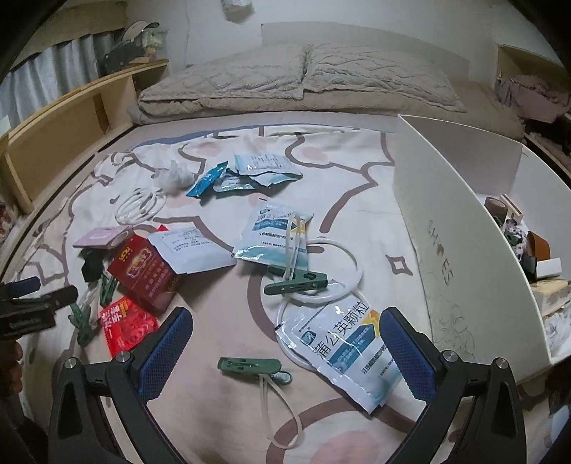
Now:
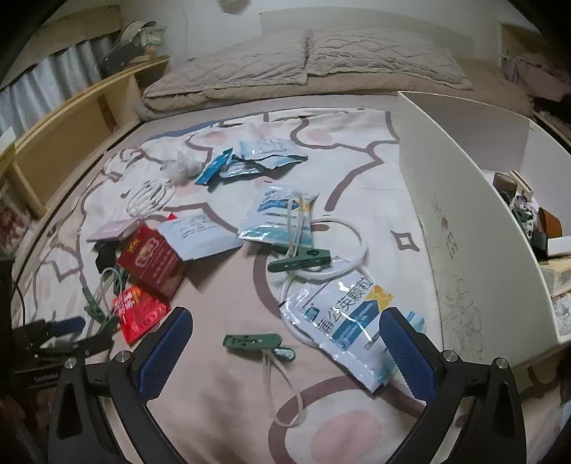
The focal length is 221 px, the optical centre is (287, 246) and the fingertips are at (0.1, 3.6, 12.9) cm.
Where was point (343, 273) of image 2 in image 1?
[339, 298]
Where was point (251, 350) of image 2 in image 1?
[248, 374]
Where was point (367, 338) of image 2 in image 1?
[364, 362]
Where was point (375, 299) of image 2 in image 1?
[371, 323]
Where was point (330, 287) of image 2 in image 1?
[327, 311]
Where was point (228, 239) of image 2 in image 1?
[223, 256]
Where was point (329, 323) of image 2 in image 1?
[326, 347]
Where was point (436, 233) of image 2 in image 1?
[430, 258]
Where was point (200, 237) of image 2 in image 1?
[194, 251]
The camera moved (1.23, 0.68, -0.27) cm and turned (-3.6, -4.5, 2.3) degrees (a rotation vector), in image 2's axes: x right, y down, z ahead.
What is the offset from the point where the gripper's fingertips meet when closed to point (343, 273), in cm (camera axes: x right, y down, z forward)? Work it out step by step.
Same point in image 1: (339, 298)
Lens distortion: small
Corrected for the turn = (339, 298) rotated by (3.6, 4.5, -2.3) degrees = (359, 282)
Shift in x = 359 - 343 = 16 px
Pixels from centre = 359 - 287 = 72 px
Depth = (focal length * move right - pixels from centre * move ahead) / shift = (221 * 1.23 - 72 * (-0.27)) / 16 = (271.83 - (-19.44)) / 16 = 291.27 / 16 = 18.2 cm
Right of the camera = (x - centre x) * depth / focal length = (343 - 287) * 18.2 / 221 = 4.6 cm
Down from the camera = (y - centre y) * depth / focal length = (273 - 246) * 18.2 / 221 = 2.2 cm
From the fingertips = (right, down, depth) - fingertips = (4.6, 2.2, 18.2) - (0.1, 3.6, 12.9) = (4.5, -1.4, 5.3) cm
Between the fingers? no
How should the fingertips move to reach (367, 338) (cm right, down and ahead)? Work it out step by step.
Same point in image 1: (364, 362)
Lens distortion: too large to triangulate
Depth by eye ~ 13.2 cm
Right of the camera ~ 5.4 cm
Down from the camera ~ 6.1 cm
From the fingertips = (right, down, depth) - fingertips = (5.4, 6.1, 13.2) - (0.1, 3.6, 12.9) = (5.3, 2.5, 0.3) cm
Between the fingers? no
